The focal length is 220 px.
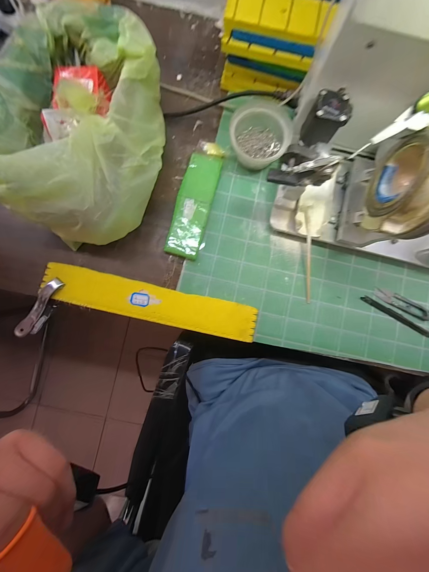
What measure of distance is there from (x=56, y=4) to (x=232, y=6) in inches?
9.09

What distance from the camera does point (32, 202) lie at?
26.3cm

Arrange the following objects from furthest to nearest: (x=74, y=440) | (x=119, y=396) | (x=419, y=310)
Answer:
(x=74, y=440) > (x=119, y=396) > (x=419, y=310)

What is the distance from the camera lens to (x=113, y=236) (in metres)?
0.321

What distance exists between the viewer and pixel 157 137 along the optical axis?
327mm

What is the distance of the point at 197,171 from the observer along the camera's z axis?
0.374 meters

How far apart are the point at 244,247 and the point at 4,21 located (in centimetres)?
55.9

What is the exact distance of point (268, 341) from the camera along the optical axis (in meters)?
0.360

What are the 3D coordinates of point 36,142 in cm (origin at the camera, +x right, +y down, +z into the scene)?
(-24.4, -19.8, 29.6)

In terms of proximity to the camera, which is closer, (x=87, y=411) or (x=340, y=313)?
(x=340, y=313)

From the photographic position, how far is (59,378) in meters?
1.156

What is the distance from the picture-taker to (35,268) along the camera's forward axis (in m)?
0.395

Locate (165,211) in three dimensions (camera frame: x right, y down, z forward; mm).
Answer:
(-85, -129, 374)

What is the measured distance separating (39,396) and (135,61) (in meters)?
1.323

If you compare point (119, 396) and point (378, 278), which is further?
point (119, 396)

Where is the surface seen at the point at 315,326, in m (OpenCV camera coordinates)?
(0.172, 0.069, 0.366)

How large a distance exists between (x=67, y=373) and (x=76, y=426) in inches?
15.53

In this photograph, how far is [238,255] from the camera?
14.72 inches

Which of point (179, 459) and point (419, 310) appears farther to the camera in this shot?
point (179, 459)

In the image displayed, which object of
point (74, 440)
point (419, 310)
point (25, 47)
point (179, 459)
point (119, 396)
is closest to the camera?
point (25, 47)

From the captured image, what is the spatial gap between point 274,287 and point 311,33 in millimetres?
368

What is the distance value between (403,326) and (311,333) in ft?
0.533

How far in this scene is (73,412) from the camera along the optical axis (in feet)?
4.258
